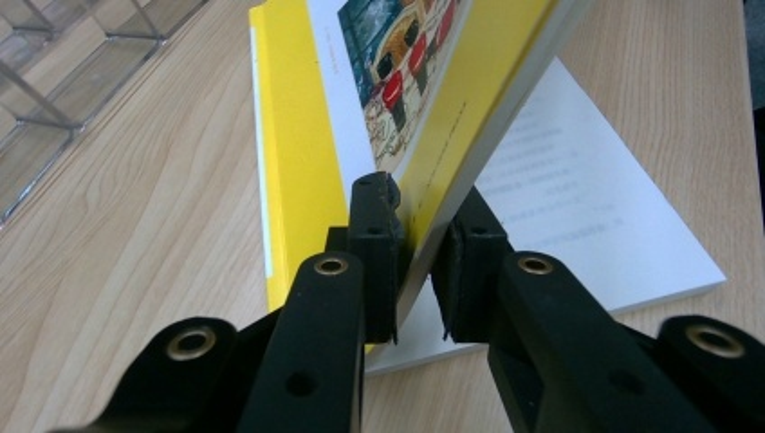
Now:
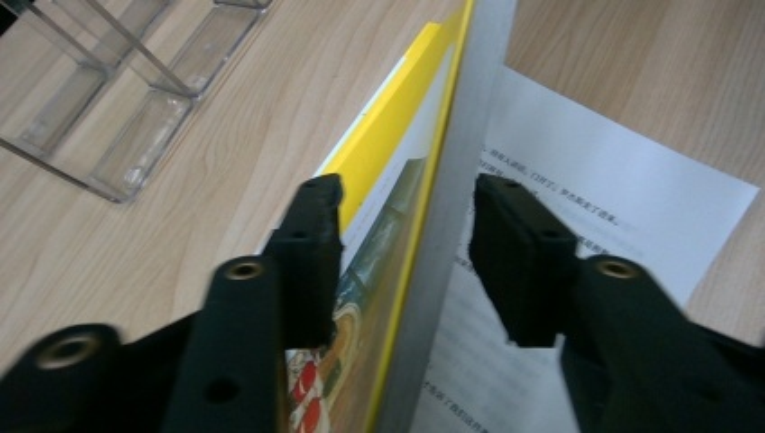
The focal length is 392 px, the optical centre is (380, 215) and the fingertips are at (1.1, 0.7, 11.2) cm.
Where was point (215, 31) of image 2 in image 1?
[106, 63]
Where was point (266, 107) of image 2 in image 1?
[165, 135]
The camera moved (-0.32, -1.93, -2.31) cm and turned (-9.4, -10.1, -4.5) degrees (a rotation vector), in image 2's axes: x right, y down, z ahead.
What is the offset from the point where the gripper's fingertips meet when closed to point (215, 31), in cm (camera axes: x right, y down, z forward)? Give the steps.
Match in image 1: (106, 63)
Lens distortion: small
Corrected for the turn = (106, 63) rotated by (9.4, 10.1, 4.5) degrees = (196, -15)
Disparity in y = -15 - 31 = -46 px
Pixels from centre = -15 - 215 = -230 px
Depth = (focal length * move down - pixels from centre * move ahead) / disparity = (392 * (-1.93) - (-230) * (-2.31)) / (-46) = (-756.56 - 531.3) / (-46) = -1287.86 / (-46) = 28.0 cm
Right of the camera ≈ -11.9 cm
Down from the camera ≈ -13.3 cm
Offset = (right, down, depth) - fingertips = (-11.9, -13.3, 28.0) - (1.1, 0.7, 11.2) = (-13.0, -14.0, 16.8) cm
Between the fingers? no
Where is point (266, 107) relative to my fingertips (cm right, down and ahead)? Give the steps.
Match in image 1: (165, 135)
Lens distortion: small
Corrected for the turn = (165, 135) rotated by (9.4, 10.1, 4.5) degrees = (249, 60)
Disparity in y = 60 - 107 = -47 px
Pixels from centre = 60 - 215 = -155 px
Depth = (focal length * move down - pixels from centre * move ahead) / disparity = (392 * (-1.93) - (-155) * (-2.31)) / (-47) = (-756.56 - 358.05) / (-47) = -1114.61 / (-47) = 23.7 cm
Right of the camera = (x - centre x) * depth / focal length = (266 - 380) * 23.7 / 392 = -6.9 cm
Down from the camera = (y - centre y) * depth / focal length = (107 - 215) * 23.7 / 392 = -6.5 cm
Offset = (right, down, depth) - fingertips = (-6.9, -6.5, 23.7) - (1.1, 0.7, 11.2) = (-8.0, -7.2, 12.5) cm
Between the fingers? no
